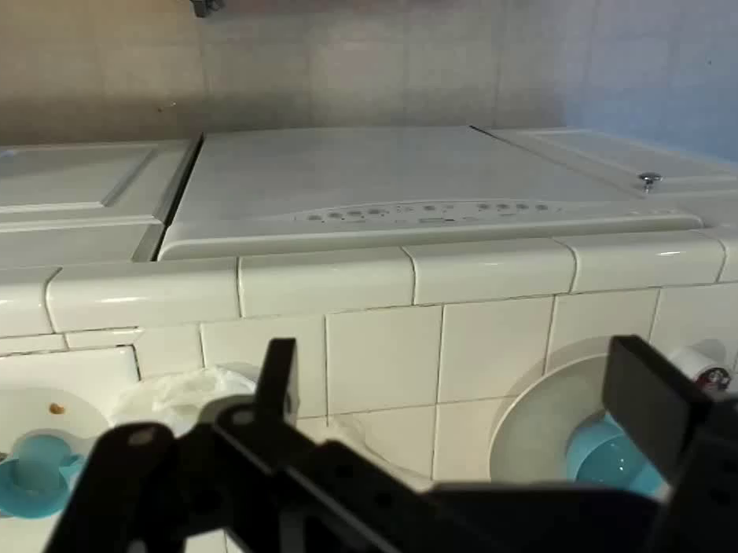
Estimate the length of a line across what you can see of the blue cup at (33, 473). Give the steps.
True size: about 7.8 cm
Endpoints: (15, 516), (49, 435)
Apparent size = sqrt((49 - 15)^2 + (516 - 435)^2) = 88 px
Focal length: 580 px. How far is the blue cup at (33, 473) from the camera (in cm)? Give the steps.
Depth = focal length * true size / apparent size = 580 * 7.8 / 88 = 51.4 cm
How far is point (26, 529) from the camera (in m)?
0.580
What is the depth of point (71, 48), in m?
1.107
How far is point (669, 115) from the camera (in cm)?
140.0
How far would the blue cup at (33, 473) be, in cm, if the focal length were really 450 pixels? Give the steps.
Depth = focal length * true size / apparent size = 450 * 7.8 / 88 = 39.9 cm
